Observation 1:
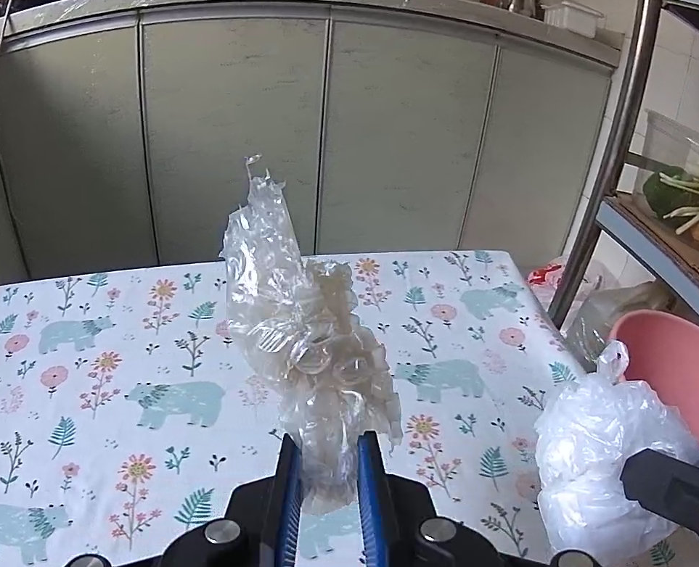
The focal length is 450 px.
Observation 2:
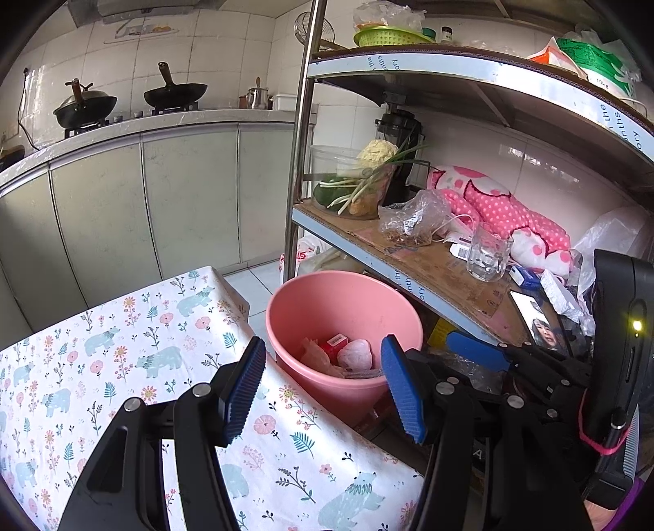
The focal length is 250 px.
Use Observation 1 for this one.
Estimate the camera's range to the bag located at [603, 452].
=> 13.0 centimetres or so.
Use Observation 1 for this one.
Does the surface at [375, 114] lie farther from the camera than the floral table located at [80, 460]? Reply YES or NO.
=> YES
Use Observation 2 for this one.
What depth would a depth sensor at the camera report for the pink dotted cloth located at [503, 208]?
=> It's roughly 47.9 centimetres from the lens.
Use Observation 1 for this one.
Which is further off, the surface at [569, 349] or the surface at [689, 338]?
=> I'd go with the surface at [689, 338].
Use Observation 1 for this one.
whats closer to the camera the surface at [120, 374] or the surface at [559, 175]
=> That would be the surface at [120, 374].
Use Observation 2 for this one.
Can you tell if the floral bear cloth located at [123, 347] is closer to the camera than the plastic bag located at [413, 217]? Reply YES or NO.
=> YES
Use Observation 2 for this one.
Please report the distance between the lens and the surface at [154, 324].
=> 29.4 centimetres from the camera.
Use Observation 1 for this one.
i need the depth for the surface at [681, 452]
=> It's 11.5 centimetres away.
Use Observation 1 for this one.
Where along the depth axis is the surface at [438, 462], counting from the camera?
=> It's about 24.6 centimetres away.
